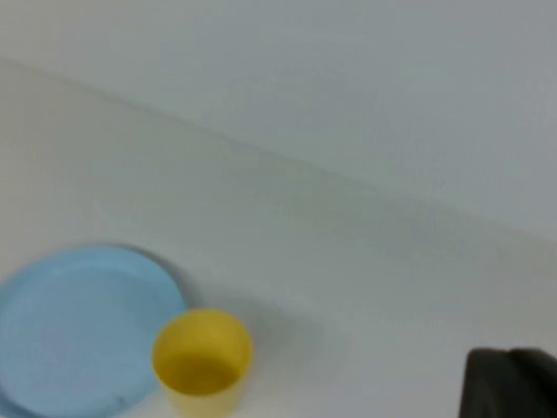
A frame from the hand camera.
[INFO] the surface at (x=294, y=141) range from camera: 0.72 m
[INFO] viewer distance to the plate at (x=73, y=335): 0.56 m
[INFO] measured distance the plate at (x=73, y=335) to the cup at (x=203, y=362): 0.12 m
[INFO] the surface at (x=332, y=299) depth: 0.61 m
[INFO] range to the cup at (x=203, y=362): 0.54 m
